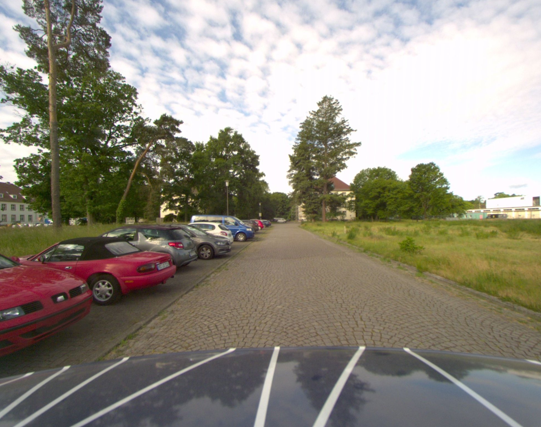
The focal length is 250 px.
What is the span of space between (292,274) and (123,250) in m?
4.53

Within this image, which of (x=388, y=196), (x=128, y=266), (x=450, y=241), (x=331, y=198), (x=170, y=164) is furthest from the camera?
(x=388, y=196)

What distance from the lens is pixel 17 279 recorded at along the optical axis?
3.64 m

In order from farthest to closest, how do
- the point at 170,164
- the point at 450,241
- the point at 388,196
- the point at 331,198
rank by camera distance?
the point at 388,196, the point at 331,198, the point at 170,164, the point at 450,241

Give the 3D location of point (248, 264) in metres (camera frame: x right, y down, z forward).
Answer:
(-0.83, 1.95, 9.54)

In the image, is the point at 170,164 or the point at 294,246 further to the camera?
the point at 170,164

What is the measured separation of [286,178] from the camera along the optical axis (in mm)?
63831

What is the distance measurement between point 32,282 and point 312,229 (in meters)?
32.1

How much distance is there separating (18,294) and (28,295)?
10 centimetres

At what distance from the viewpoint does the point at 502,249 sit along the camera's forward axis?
37.3 ft

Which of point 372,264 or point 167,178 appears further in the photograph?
point 167,178

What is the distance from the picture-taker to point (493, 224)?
27.5 metres

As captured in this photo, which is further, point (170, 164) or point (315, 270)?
point (170, 164)

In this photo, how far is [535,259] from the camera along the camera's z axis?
8.69 metres

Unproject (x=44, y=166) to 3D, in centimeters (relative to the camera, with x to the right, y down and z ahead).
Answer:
(-4951, -1020, 5720)

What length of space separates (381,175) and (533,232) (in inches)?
2433

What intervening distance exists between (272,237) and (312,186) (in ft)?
128

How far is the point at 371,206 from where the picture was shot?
200 ft

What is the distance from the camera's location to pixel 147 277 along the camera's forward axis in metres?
4.89

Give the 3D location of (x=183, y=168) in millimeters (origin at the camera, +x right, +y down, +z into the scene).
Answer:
(-20446, -10516, 60620)

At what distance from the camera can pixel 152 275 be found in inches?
196

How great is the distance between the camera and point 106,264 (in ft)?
16.3

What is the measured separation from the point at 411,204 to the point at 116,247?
50.1m
